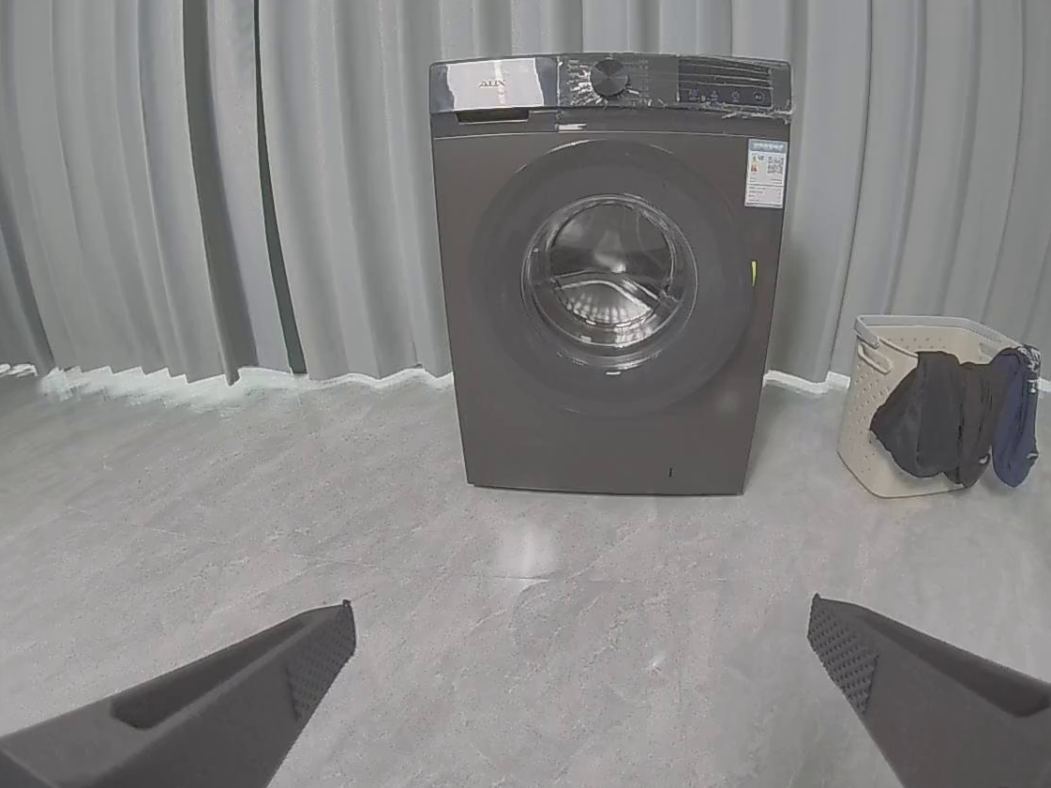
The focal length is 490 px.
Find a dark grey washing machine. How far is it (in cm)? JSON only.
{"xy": [606, 193], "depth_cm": 76.4}
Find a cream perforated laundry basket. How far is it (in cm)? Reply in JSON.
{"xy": [887, 343], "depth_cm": 88.5}
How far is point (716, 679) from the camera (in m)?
0.616
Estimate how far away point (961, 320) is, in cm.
102.9
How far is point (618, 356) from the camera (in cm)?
88.6
